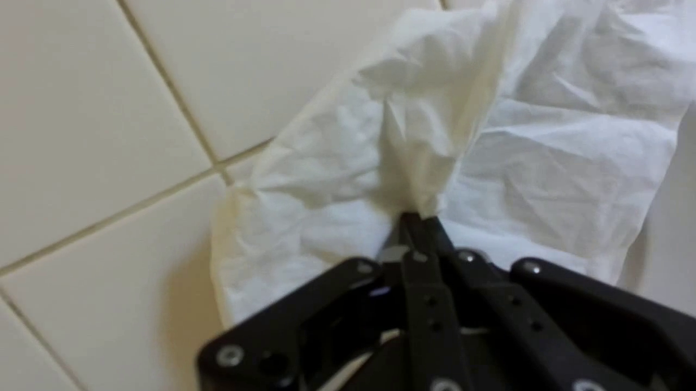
More than 11 cm between the camera and pixel (541, 205)?
Yes
How far back from the lens is pixel (157, 269) (cm)? Reply in plain English.
Somewhere near 17.8 cm.
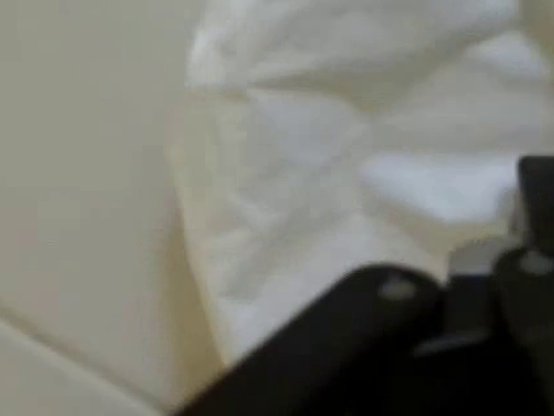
More than 37 cm between the camera and pixel (527, 148)?
No
How far back from the lens is pixel (190, 196) (cm)? Reply in plain English.
Somewhere near 19.3 cm.
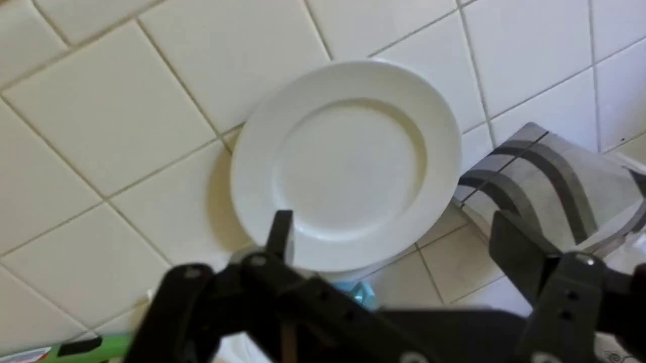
More than 30 cm between the camera and pixel (499, 225)?
No
How far back from the lens is pixel (54, 281) (cm)? Reply in plain English.
Somewhere near 33.8 cm.
